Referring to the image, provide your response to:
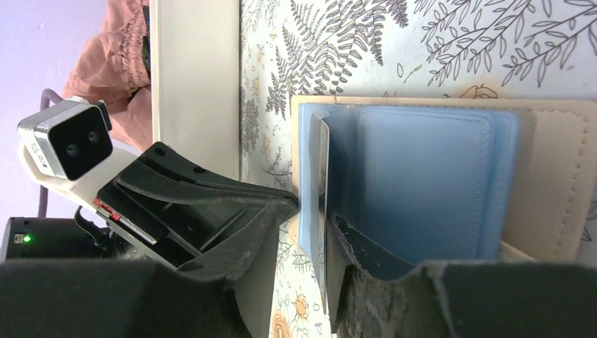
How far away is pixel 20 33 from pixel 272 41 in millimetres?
707

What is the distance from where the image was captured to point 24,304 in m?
0.031

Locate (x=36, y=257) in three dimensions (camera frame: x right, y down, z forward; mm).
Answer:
(-190, 61, 216)

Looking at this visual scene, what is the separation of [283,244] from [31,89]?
0.734m

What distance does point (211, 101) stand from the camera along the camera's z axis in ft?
0.992

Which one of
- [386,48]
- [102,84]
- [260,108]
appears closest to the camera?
[386,48]

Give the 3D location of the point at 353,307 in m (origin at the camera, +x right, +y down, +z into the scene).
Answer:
(0.010, 0.025, 0.057)

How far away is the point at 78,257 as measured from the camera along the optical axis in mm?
235

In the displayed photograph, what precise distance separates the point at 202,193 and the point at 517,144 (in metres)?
0.178

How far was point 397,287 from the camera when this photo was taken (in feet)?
0.136

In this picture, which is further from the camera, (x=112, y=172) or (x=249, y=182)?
(x=249, y=182)

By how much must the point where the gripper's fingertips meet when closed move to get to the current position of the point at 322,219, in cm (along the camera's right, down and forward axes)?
(1.2, 0.7, 1.8)

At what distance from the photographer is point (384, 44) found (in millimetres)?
139

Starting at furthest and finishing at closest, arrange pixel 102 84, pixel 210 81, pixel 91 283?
pixel 102 84 > pixel 210 81 > pixel 91 283

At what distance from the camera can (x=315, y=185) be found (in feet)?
0.563

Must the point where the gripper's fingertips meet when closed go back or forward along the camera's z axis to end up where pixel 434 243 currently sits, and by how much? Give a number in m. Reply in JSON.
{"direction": "back", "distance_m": 0.039}

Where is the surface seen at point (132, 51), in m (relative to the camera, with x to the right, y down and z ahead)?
(-0.292, -0.209, 0.520)

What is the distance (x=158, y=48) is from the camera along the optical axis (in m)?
0.272

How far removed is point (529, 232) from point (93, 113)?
248 millimetres

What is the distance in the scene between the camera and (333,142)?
6.15 inches

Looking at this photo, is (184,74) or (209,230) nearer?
(209,230)

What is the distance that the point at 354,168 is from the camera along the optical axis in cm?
14.9

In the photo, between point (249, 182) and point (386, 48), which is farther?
point (249, 182)

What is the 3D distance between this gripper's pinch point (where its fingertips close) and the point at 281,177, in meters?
0.092

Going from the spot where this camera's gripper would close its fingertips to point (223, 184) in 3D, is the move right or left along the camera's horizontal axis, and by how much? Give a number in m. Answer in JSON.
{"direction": "left", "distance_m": 0.054}

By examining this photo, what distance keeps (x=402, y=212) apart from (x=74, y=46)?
0.836 m

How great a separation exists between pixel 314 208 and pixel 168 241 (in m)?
0.116
